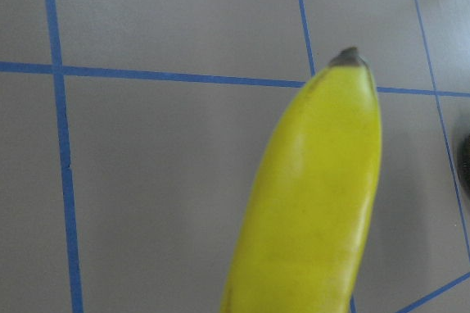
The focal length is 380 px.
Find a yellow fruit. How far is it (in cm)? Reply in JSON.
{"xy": [288, 288], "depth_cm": 11.8}
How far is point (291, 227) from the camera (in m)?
0.123
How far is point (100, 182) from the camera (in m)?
0.404
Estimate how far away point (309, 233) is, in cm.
12.1
